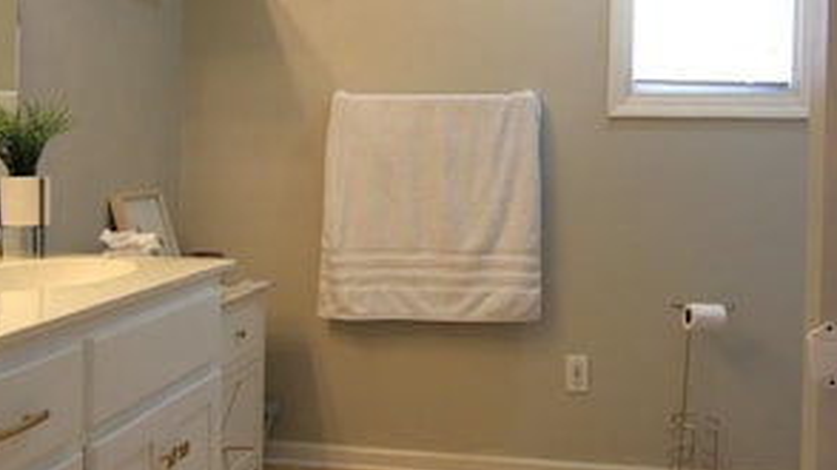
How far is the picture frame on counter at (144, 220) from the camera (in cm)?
259.0
